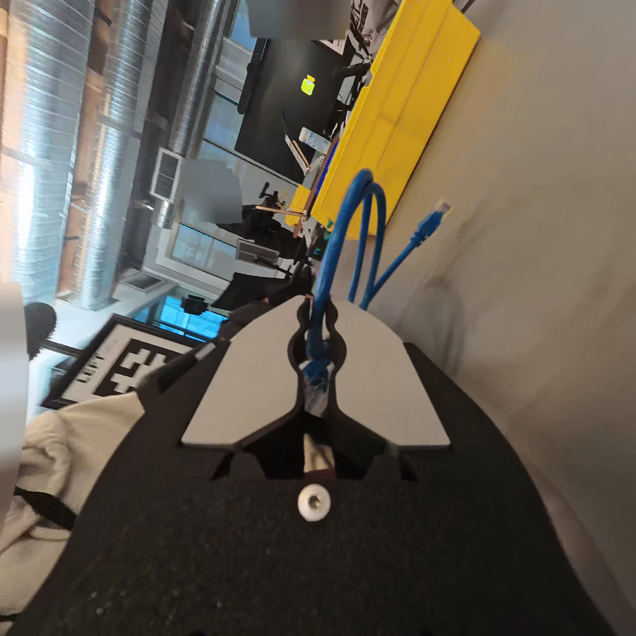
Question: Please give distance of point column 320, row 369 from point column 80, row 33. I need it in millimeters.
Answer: 3430 millimeters

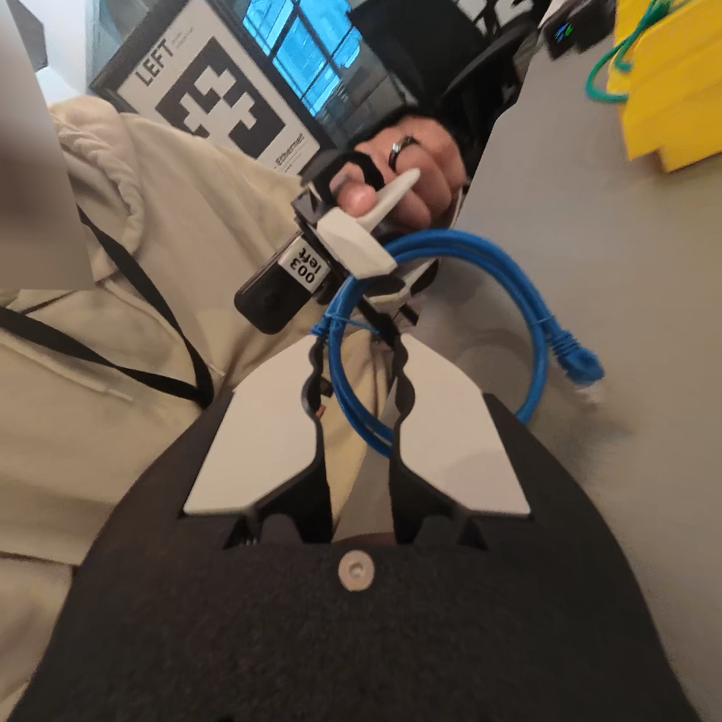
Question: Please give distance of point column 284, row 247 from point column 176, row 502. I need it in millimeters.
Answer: 225 millimeters

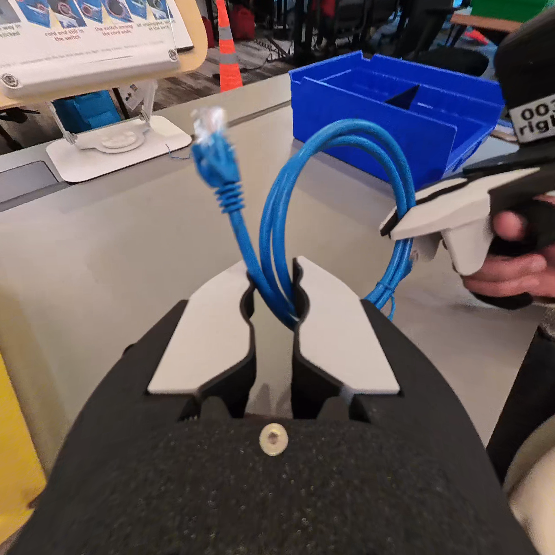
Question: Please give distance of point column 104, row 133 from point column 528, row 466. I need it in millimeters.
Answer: 769 millimeters

